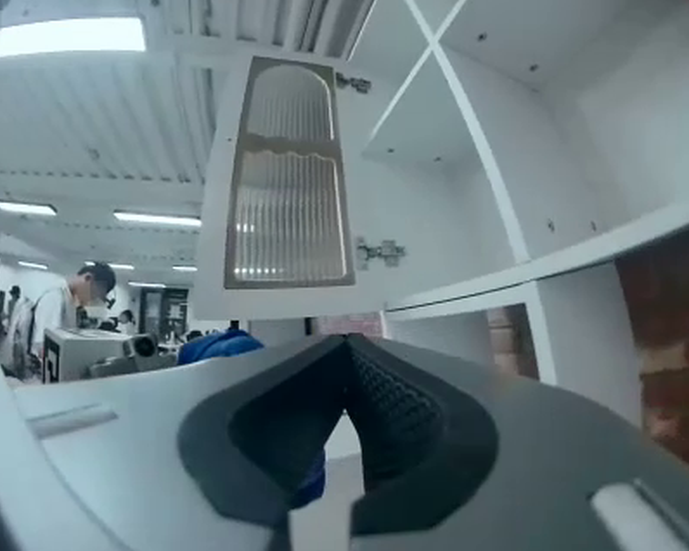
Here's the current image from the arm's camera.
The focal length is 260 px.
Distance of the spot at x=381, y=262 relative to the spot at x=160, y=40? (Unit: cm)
191.0

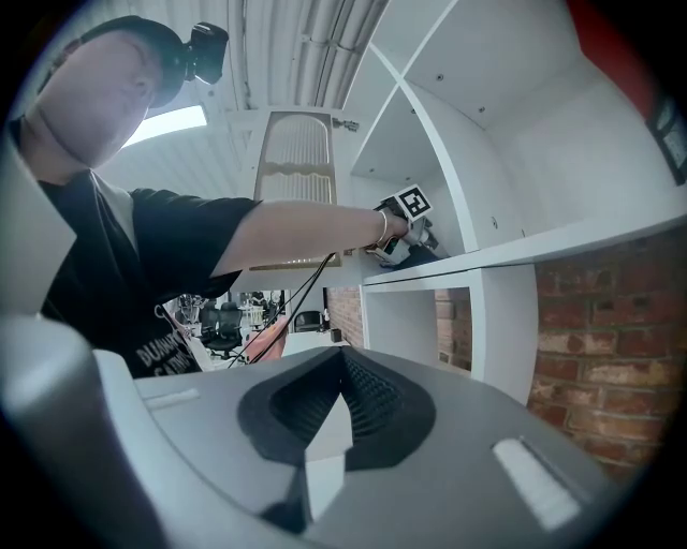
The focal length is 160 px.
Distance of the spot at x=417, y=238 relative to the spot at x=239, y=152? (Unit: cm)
229.3

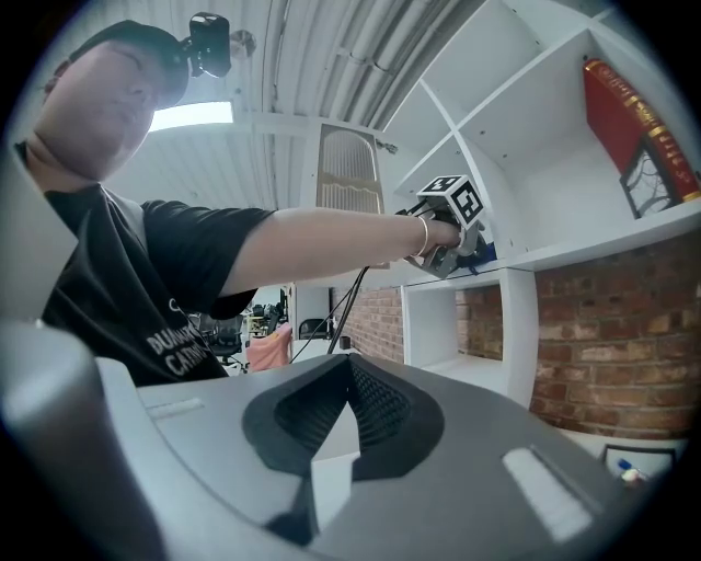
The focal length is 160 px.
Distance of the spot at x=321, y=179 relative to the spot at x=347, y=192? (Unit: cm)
8.9

